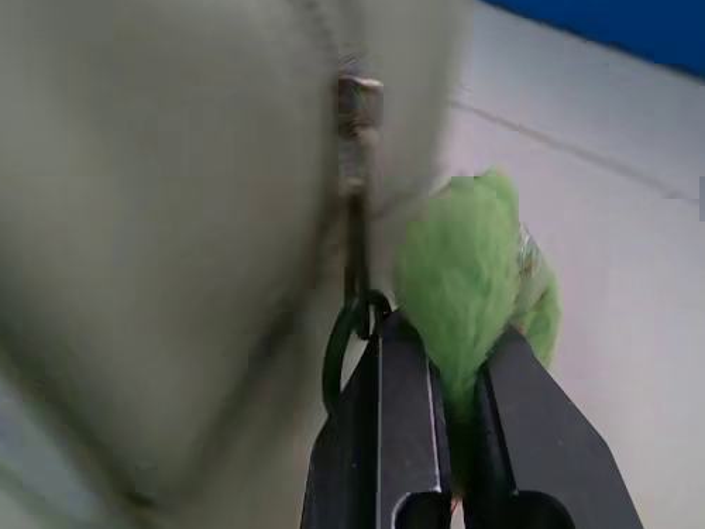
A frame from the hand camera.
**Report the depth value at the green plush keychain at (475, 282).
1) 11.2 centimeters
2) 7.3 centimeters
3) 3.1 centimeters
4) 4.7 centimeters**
2)

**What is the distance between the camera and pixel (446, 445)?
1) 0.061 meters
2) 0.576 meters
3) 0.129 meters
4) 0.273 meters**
1)

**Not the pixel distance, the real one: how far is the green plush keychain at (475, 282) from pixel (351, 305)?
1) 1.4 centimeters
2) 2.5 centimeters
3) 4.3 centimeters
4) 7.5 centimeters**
2)

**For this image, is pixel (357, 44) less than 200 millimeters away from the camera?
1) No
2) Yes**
2)

